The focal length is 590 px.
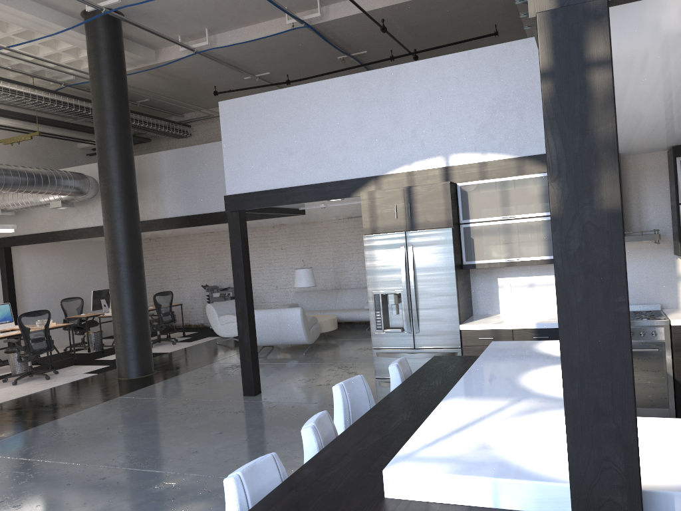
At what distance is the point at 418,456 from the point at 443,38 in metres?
9.72

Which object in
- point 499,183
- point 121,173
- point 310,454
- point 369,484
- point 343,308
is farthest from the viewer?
point 343,308

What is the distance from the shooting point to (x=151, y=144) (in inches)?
577

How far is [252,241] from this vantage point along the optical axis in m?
13.7

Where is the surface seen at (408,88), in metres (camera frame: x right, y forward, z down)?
(0.70, 6.04, -1.80)

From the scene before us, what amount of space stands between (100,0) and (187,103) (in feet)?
12.2

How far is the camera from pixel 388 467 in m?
1.89

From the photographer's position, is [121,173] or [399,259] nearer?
[399,259]

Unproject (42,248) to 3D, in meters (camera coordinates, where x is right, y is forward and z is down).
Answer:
(-6.37, 12.59, -0.34)

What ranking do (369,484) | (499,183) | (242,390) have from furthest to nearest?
(242,390) → (499,183) → (369,484)

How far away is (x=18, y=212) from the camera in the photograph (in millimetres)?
11133

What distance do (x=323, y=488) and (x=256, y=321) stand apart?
7.59 m

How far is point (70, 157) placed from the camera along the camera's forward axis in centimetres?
1344

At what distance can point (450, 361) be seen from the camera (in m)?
3.86

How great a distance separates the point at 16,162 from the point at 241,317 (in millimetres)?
8027

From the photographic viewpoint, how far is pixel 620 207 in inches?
53.7

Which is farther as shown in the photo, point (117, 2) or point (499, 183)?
point (117, 2)

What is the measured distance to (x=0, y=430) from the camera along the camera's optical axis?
6374mm

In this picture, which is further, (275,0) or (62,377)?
(62,377)

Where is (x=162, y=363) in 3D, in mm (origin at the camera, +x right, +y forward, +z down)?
(-2941, 9748, 1636)

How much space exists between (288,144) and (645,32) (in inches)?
197

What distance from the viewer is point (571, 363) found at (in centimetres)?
143

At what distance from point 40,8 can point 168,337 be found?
671cm
